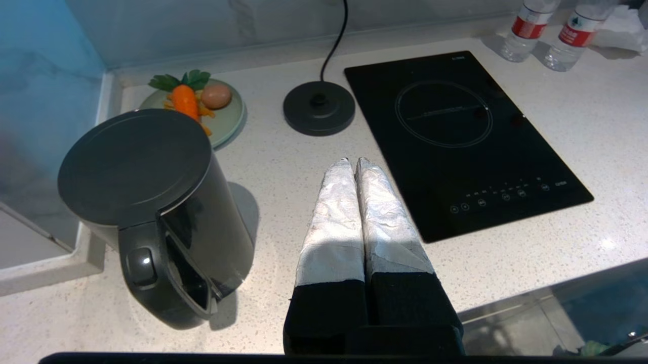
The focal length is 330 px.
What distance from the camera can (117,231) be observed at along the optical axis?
0.256 m

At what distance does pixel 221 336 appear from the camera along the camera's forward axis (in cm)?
41.9

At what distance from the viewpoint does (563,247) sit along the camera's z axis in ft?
1.634

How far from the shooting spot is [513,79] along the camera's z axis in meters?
0.715

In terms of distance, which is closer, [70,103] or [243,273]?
[243,273]

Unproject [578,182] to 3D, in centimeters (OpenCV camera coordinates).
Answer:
(43.6, -1.2, 56.1)

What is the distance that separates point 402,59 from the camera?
2.390 ft

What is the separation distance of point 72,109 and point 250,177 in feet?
0.964

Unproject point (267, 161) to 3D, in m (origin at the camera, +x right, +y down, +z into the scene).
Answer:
(-0.103, -0.048, 0.572)

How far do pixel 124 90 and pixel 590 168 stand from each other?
917 millimetres

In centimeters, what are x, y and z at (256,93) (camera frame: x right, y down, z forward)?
(-14.0, -19.3, 65.8)

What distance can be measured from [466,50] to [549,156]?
321 millimetres

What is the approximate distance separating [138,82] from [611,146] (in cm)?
94.8

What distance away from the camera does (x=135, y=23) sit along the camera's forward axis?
0.600 metres

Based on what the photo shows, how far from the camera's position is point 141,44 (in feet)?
2.086

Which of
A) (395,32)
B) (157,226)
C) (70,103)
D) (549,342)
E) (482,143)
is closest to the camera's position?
(157,226)

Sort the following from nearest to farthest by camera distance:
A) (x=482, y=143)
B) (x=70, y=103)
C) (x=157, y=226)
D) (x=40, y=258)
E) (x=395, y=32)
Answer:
(x=157, y=226), (x=40, y=258), (x=70, y=103), (x=482, y=143), (x=395, y=32)

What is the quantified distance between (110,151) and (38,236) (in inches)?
7.79

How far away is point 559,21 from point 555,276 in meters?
0.716

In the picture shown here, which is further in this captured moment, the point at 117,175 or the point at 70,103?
the point at 70,103

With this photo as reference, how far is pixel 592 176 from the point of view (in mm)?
574

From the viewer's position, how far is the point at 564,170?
574 mm

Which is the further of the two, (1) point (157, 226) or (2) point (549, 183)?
(2) point (549, 183)
